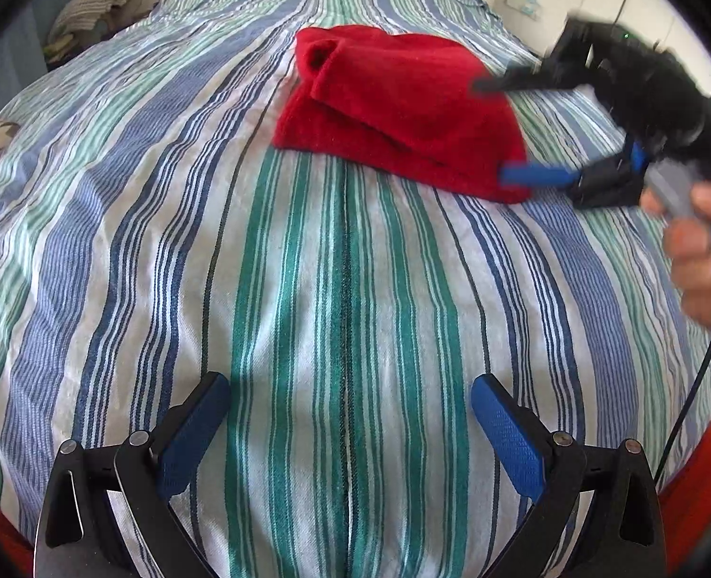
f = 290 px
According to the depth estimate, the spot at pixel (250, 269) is 12.1 centimetres from the camera.
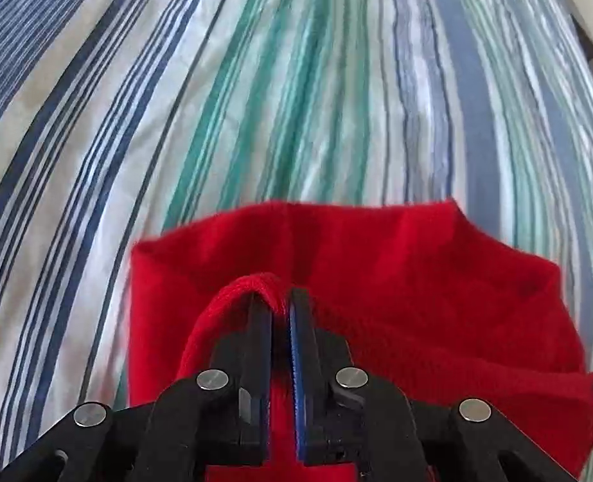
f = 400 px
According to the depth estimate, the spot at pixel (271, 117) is 19.2 centimetres from the camera.
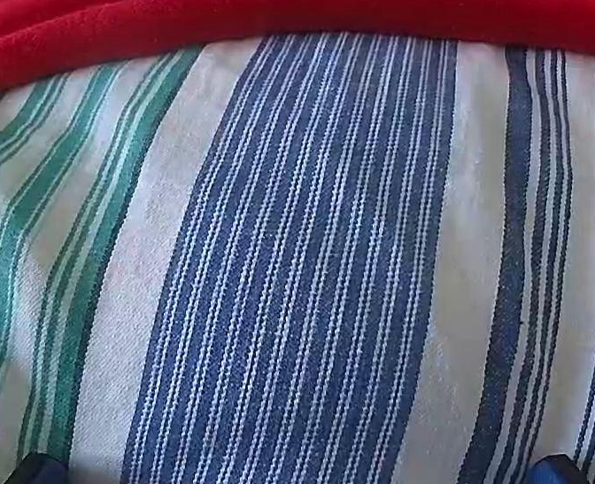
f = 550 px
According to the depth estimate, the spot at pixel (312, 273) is 9.9 centimetres from the camera.
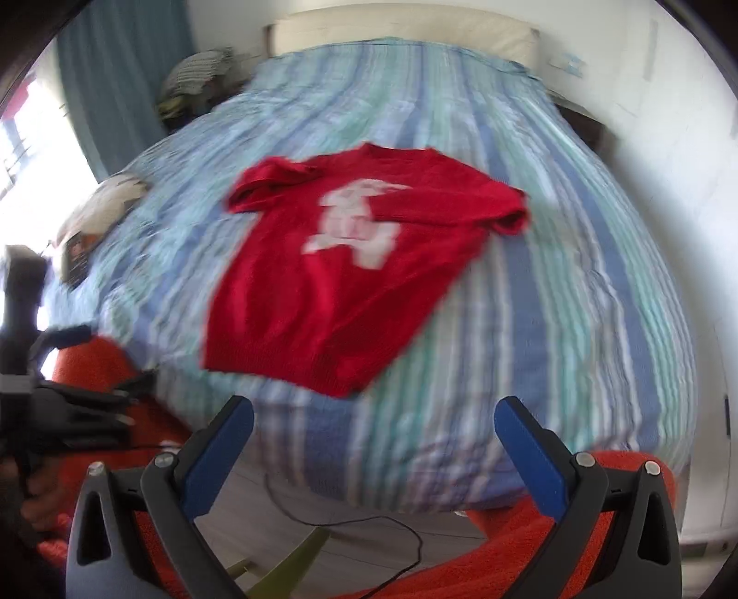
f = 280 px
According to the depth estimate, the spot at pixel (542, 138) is 59.6 centimetres from the camera.
